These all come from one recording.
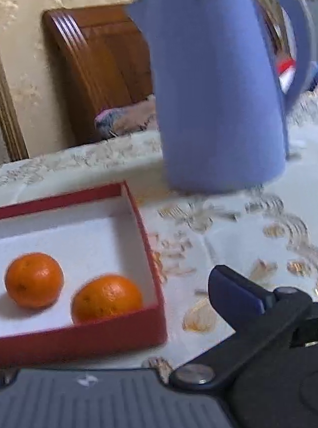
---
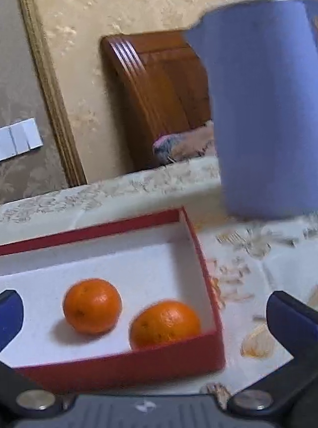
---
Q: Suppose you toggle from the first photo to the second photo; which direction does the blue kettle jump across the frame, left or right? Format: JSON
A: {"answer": "right"}
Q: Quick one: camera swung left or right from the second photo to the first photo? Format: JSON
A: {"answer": "right"}
